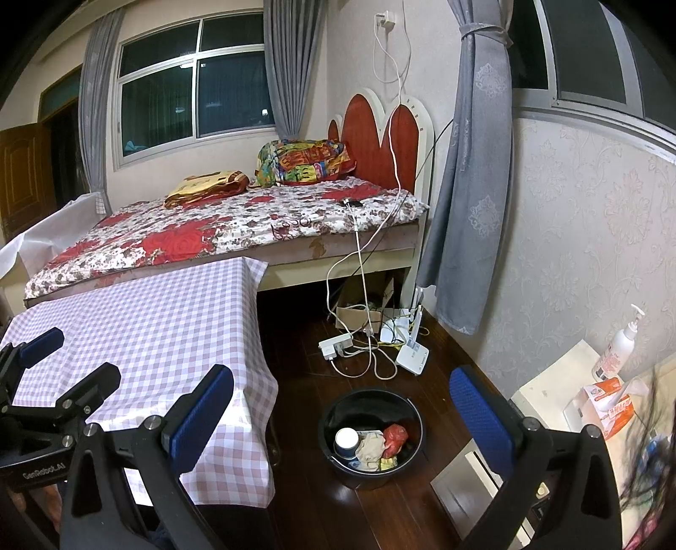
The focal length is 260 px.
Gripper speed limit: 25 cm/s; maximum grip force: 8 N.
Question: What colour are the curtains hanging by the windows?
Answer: Grey

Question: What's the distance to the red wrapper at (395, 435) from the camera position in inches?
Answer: 22.4 in

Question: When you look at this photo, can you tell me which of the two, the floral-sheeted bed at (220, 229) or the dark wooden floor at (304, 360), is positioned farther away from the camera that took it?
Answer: the dark wooden floor

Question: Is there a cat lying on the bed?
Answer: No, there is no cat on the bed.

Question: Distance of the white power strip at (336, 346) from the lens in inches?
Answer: 39.9 in

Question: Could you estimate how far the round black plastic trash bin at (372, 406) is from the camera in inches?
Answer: 25.5 in

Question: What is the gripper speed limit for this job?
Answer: 25 cm/s

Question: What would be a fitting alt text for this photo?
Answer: A bedroom with a floral-covered bed, a checked cloth, tangled white cables and an open bin on the floor.

